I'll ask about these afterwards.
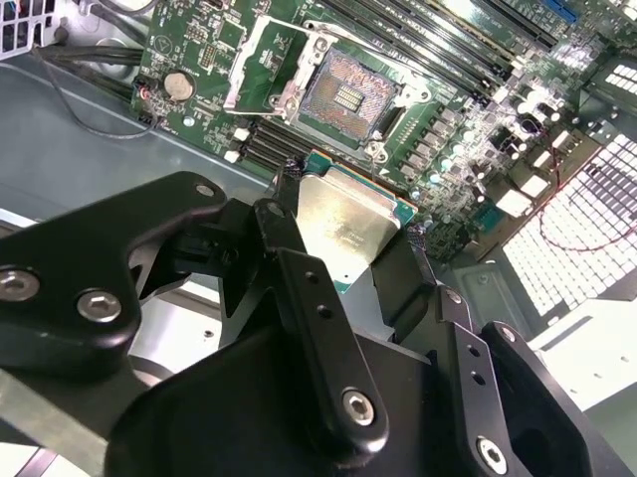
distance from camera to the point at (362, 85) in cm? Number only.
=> 28.1
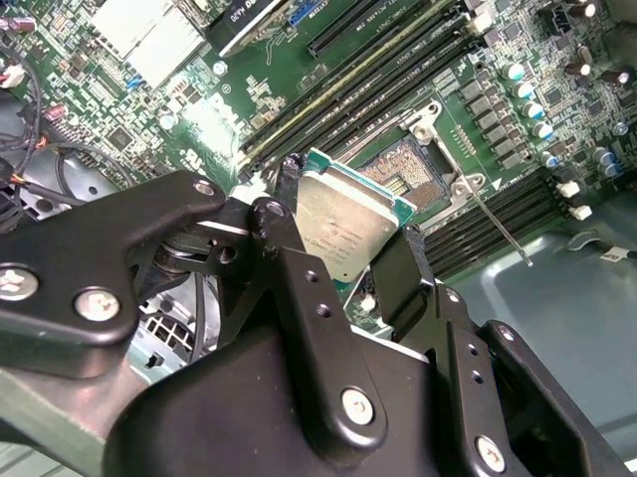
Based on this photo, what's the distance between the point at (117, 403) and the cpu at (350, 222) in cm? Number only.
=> 10.4
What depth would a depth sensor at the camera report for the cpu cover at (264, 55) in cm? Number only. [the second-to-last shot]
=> 27.4
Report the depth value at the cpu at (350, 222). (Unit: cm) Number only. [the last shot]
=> 15.0
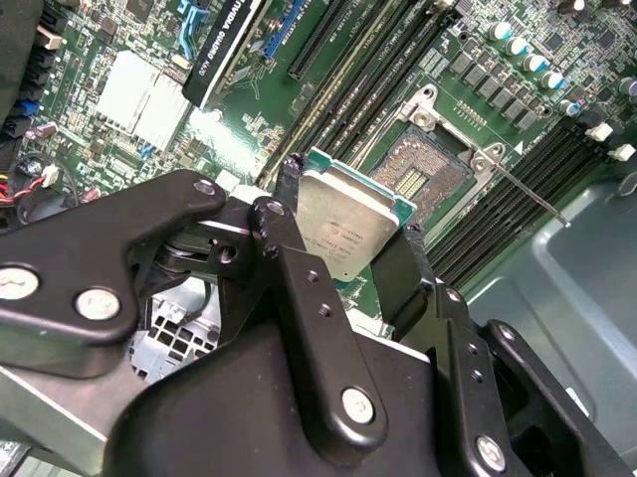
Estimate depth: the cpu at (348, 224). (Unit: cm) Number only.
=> 15.0
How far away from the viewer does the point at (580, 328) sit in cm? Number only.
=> 20.2
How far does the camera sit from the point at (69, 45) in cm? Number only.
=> 21.8
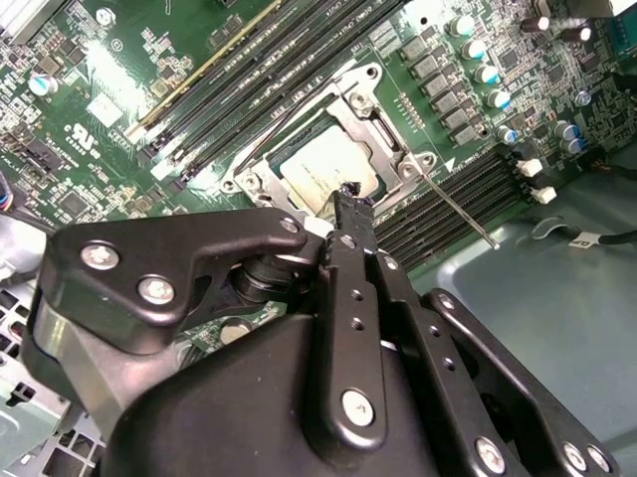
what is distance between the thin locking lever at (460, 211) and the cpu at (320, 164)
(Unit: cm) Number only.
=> 8.6
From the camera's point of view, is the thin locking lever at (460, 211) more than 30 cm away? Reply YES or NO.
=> NO
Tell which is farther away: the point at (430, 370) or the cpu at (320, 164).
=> cpu at (320, 164)
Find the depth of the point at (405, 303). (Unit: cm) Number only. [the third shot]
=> 12.9
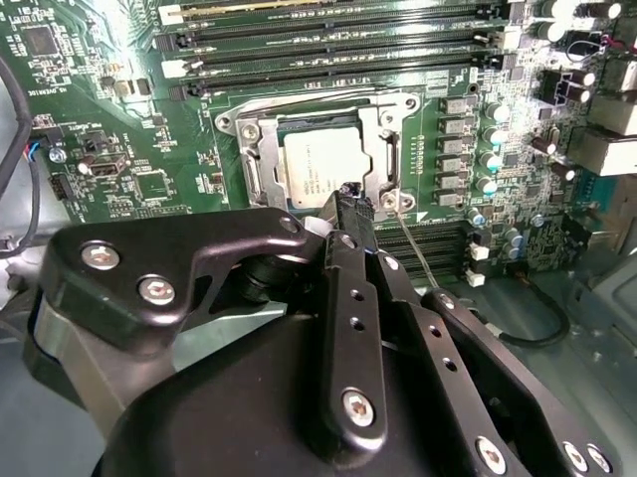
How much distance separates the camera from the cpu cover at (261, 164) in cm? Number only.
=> 20.3
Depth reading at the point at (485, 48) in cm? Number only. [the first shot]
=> 26.4
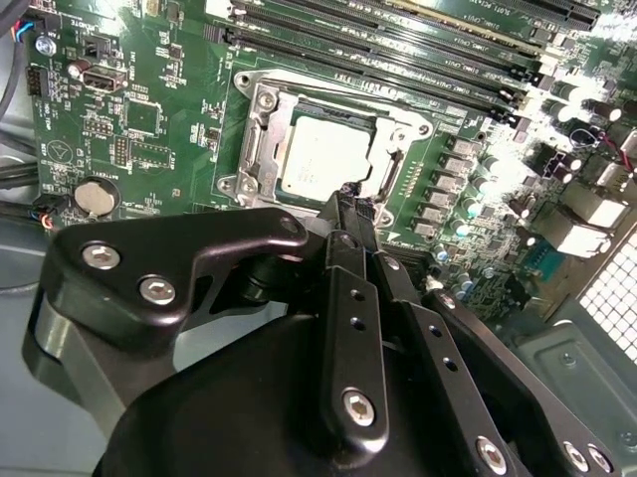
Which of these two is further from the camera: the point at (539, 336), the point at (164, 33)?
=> point at (539, 336)
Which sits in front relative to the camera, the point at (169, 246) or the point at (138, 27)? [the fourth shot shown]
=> point at (169, 246)
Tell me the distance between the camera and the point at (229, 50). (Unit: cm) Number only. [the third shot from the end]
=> 18.2
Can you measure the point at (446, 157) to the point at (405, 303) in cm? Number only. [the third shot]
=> 13.8
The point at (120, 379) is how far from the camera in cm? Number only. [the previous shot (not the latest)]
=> 6.4
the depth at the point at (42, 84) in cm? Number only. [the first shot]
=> 27.7
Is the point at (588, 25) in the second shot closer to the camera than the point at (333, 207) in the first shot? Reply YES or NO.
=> NO
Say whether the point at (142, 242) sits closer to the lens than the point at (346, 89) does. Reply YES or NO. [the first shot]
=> YES
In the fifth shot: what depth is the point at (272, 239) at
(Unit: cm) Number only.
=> 10.4
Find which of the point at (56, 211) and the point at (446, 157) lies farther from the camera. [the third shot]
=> point at (56, 211)
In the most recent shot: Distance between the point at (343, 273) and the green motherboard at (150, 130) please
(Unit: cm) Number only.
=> 14.8
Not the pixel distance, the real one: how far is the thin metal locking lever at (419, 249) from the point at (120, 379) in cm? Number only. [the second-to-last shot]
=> 20.4
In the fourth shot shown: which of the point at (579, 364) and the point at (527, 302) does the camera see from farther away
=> point at (527, 302)
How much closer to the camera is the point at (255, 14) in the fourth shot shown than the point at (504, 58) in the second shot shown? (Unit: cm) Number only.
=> 3.7
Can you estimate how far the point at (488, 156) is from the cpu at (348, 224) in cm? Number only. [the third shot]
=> 13.1
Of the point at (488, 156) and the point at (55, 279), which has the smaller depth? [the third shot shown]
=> point at (55, 279)
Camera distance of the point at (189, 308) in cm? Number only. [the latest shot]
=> 7.3
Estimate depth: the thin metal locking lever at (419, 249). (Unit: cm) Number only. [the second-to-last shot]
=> 24.3
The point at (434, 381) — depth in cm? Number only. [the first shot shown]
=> 9.0
